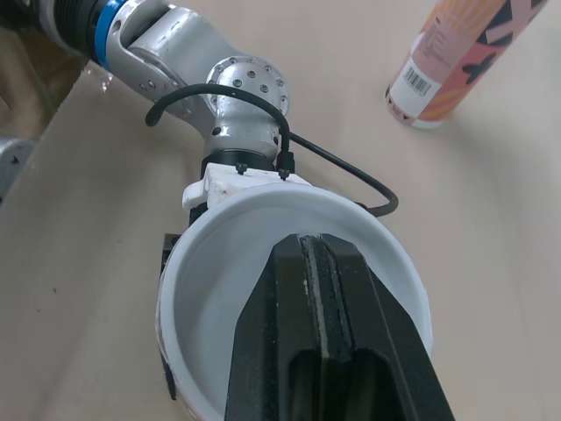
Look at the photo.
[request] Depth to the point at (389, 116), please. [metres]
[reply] ~0.324 metres
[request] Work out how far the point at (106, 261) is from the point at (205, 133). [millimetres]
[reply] ~103 millimetres
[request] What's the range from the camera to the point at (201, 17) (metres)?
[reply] ~0.224 metres
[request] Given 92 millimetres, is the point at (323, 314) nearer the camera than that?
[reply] Yep
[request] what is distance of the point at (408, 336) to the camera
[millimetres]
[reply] ~61 millimetres
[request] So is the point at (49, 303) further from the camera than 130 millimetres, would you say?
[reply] Yep
